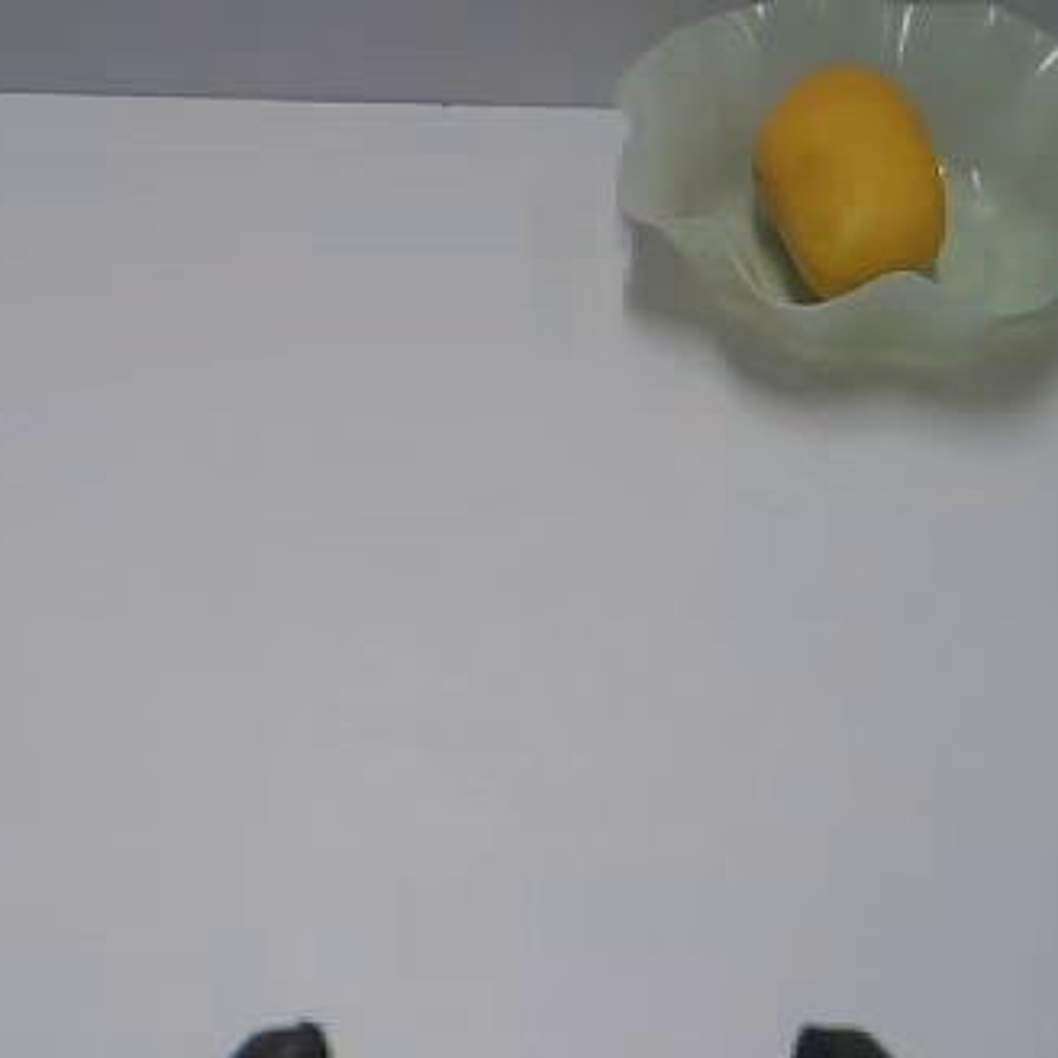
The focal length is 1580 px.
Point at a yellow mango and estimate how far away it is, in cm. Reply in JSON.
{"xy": [853, 195], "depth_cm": 55.3}
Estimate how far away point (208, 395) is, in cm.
55.2
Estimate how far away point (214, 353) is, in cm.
56.7
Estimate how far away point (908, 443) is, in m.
0.537
